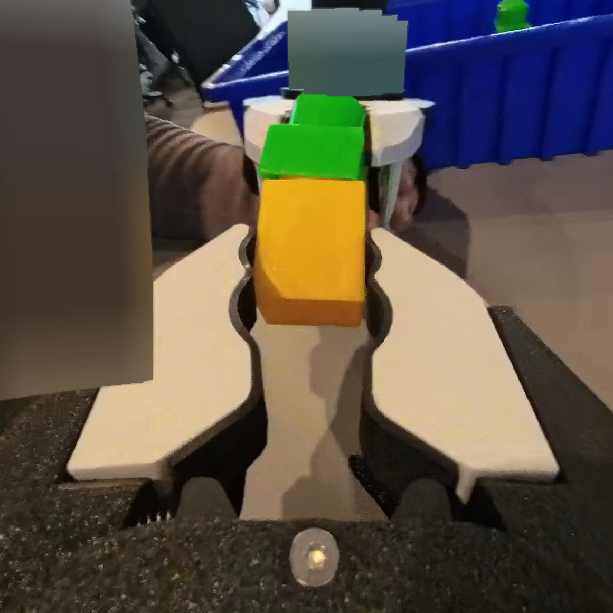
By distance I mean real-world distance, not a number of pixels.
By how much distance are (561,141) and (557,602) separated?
362 millimetres

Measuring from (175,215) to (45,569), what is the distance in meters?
0.32

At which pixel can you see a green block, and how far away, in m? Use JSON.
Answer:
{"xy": [512, 15], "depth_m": 0.405}

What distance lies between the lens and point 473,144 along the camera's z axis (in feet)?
1.10

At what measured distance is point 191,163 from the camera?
0.33m

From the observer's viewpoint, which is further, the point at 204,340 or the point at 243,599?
the point at 204,340

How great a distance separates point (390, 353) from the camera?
0.08 metres

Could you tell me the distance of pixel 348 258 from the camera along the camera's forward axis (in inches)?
4.64

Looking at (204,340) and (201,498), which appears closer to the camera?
(201,498)

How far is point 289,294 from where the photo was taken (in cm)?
11.6

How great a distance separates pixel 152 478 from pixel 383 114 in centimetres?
13.8

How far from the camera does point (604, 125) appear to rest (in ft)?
1.00

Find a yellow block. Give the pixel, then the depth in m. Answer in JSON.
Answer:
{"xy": [310, 262], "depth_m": 0.118}

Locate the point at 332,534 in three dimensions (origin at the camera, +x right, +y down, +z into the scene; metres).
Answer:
(0.003, 0.027, 0.054)

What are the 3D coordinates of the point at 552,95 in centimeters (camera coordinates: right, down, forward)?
(17.9, -15.5, 29.3)

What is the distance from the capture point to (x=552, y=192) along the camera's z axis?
29.9 centimetres

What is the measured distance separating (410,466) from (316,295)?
5.5cm

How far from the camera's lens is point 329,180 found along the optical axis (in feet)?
0.40

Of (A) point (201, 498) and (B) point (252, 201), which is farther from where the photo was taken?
(B) point (252, 201)
